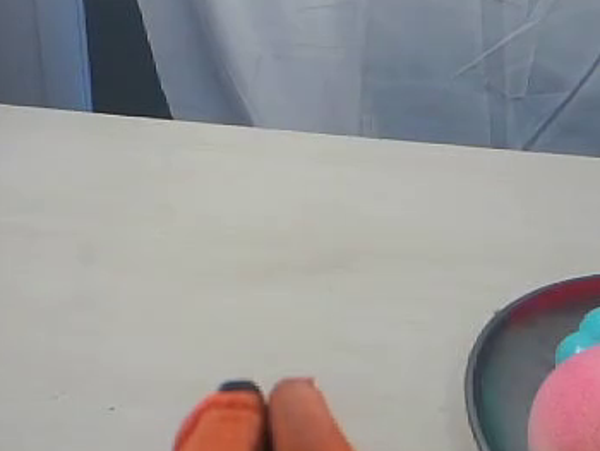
In three-dimensional space, how far apart are the spot at pixel (460, 276) and the spot at pixel (42, 342) in centimetres? Answer in JSON.
=> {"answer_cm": 24.9}
How far does the spot at pixel (410, 402) lie from the point of view of this shot in centimetres? Answer in JSON.
=> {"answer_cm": 41.7}
Give me the depth of the spot at pixel (275, 357). [centimetres] Answer in JSON.
=> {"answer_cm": 44.1}
What depth would a depth sensor at the camera report for the spot at pixel (256, 110) in centimetres? Answer in JSON.
=> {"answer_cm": 89.3}
